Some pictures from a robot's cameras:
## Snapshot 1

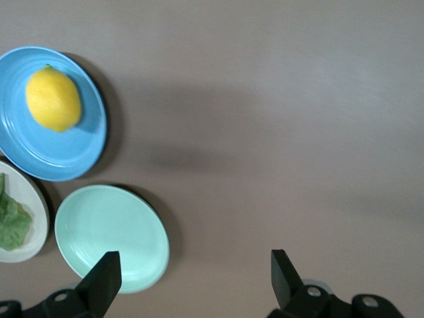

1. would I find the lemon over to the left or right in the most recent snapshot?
left
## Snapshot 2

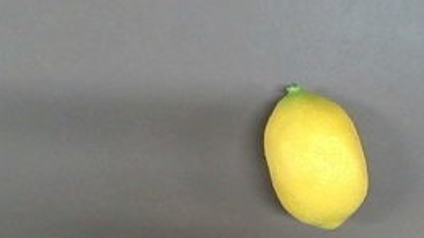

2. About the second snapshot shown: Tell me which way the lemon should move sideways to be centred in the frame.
left
